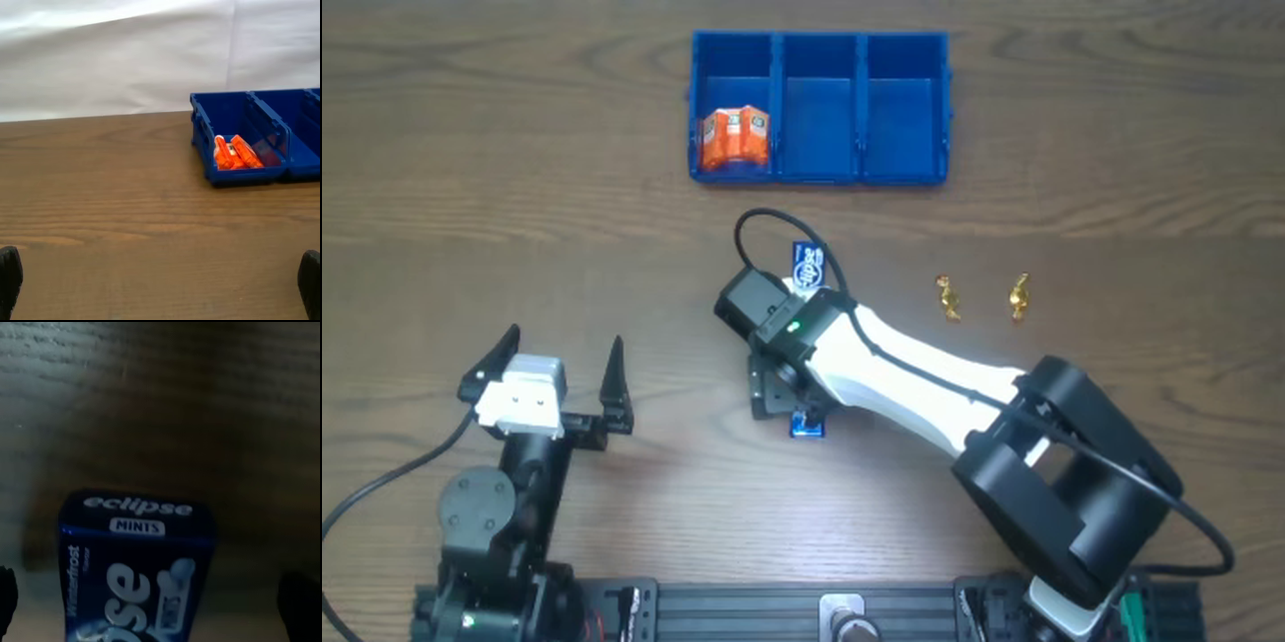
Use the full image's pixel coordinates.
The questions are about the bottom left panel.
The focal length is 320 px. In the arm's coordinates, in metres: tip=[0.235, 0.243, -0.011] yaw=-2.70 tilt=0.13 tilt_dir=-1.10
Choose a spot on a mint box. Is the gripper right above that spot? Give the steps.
Mint box: at (136, 557)
Going straight down, the gripper lands at: (151, 570)
Error right in the image ≈ -0.003 m
Error up in the image ≈ 0.019 m
Image right, in the arm's axes = (cos(yaw), sin(yaw)) = (cos(-2.70), sin(-2.70)) = (-0.904, -0.427)
Image up, in the arm's axes = (-sin(yaw), cos(yaw)) = (0.427, -0.904)
Move = error right × image right + error up × image up = -0.003 × (-0.904, -0.427) + 0.019 × (0.427, -0.904) = (0.011, -0.016) m
Target = tip + move = (0.235, 0.243) + (0.011, -0.016) = (0.246, 0.227) m
Length of the move = √(0.011² + (-0.016)²) = 0.019 m
Lined up (within 0.02 m)? 0.019 < 0.02, so yes
